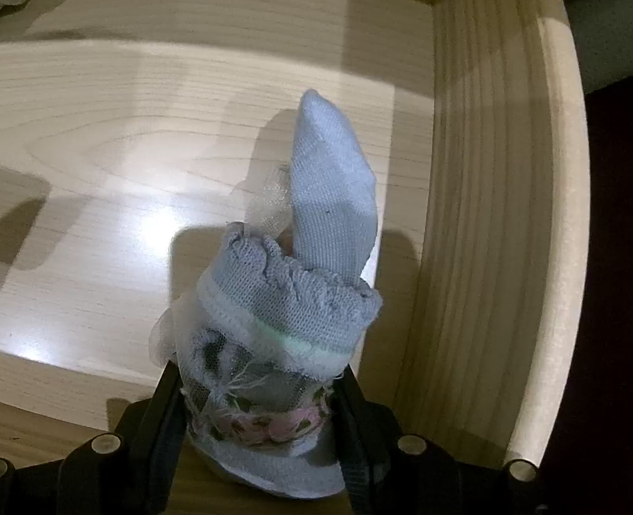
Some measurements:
**Pixel (371,21) to pixel (198,46), how far?
A: 82mm
B: 42mm**
A

**Now determine: pixel (371,21) or pixel (16,305), which is farther from the camera?
A: pixel (371,21)
B: pixel (16,305)**
A

**camera to pixel (376,60) distance pls
A: 160mm
B: 327mm
C: 78mm**
A

**Give the depth of pixel (198,46) relative to the camera.
A: 407mm
B: 144mm
C: 242mm**
B

**What distance is there between pixel (0,68) and pixel (16,305)?
A: 403mm
B: 265mm
C: 115mm
D: 175mm**
C

**Tell me: pixel (422,64) or pixel (50,226), which is nearer the camera?
A: pixel (422,64)
B: pixel (50,226)**
B

**Looking at this photo, what's the depth of pixel (0,68)?
A: 549mm
B: 201mm
C: 122mm
D: 332mm**
C

